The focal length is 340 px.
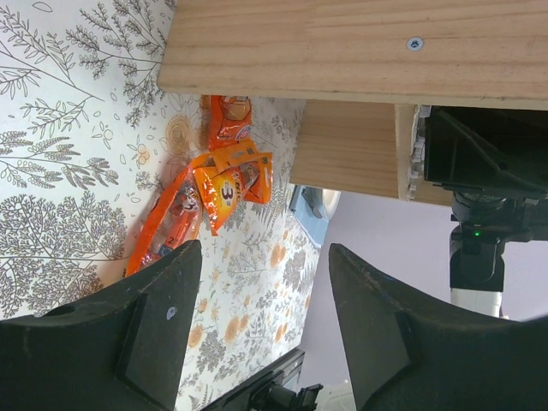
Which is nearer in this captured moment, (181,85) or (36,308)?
(36,308)

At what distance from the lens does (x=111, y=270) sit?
0.935 feet

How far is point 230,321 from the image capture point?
0.516m

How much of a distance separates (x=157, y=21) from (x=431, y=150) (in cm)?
26.8

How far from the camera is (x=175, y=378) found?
4.44 inches

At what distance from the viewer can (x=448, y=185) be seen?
32.3cm

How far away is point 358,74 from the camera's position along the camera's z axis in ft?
0.753

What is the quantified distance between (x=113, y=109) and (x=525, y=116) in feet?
1.147

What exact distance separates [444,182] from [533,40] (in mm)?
146

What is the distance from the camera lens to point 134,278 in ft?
0.323

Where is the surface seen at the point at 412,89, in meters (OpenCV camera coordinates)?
(0.093, -0.077, 0.215)

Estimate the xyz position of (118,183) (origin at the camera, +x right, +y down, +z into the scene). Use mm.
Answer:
(-123, -21, 277)

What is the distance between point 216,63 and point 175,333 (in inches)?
9.11

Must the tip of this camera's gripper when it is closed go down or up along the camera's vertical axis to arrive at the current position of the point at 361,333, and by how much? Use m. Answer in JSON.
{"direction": "down", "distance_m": 0.019}

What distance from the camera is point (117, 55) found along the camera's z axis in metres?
0.255

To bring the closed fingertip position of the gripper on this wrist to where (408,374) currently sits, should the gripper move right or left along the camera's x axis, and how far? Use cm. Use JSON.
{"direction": "right", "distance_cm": 2.9}

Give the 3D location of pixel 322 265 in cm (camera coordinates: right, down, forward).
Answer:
(16.6, 17.0, 101.4)

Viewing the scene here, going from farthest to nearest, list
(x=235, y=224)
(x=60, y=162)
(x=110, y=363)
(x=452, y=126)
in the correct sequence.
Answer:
(x=235, y=224), (x=452, y=126), (x=60, y=162), (x=110, y=363)

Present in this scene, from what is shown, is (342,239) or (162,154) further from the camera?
(342,239)

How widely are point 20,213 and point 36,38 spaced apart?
108 mm

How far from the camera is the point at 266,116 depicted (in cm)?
51.1

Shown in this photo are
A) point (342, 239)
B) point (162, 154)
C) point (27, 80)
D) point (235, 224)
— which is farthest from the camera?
point (342, 239)

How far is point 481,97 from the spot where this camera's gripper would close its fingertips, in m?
0.163

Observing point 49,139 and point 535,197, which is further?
point 535,197

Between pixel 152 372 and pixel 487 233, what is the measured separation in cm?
40.7

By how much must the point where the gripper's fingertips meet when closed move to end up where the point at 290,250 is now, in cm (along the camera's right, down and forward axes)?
(5.2, 7.3, 58.4)

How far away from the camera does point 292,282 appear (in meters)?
0.782
